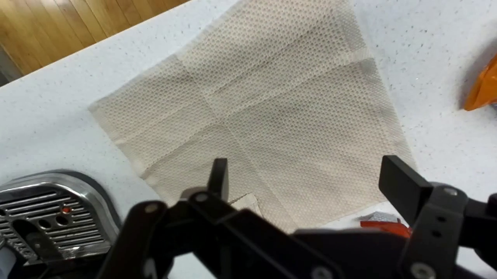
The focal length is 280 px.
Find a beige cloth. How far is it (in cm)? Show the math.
Pixel: (266, 98)
Endpoints: (140, 175), (377, 73)
Apparent size = sqrt((377 - 140)^2 + (175 - 73)^2) = 258 px
Real size: about 34.6 cm
Depth = focal length * real size / apparent size = 280 * 34.6 / 258 = 37.6 cm
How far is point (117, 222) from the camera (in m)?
0.458
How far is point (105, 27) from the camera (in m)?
1.166
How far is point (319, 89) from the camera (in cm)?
34.3
